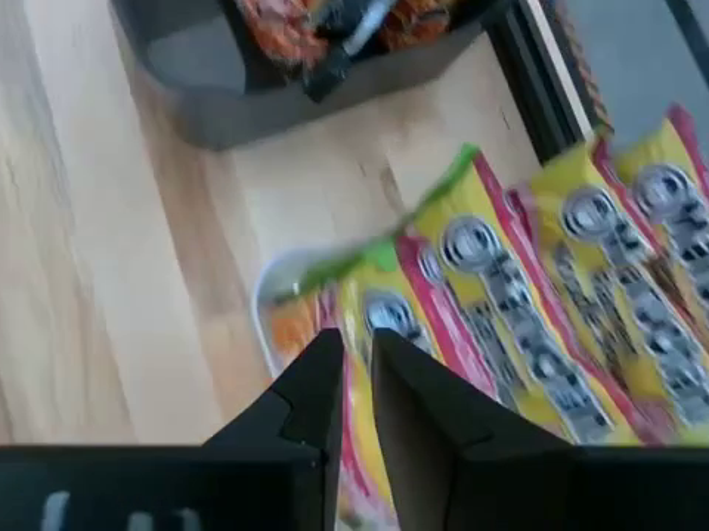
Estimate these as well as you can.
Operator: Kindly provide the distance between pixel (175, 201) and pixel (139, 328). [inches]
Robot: 2.8 inches
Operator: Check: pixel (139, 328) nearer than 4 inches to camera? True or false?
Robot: false
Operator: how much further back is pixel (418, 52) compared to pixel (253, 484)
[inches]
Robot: 8.3 inches
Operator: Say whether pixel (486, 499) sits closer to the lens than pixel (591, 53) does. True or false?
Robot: true
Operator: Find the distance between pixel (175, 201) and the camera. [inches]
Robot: 9.9 inches
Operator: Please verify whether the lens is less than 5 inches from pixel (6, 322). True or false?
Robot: false
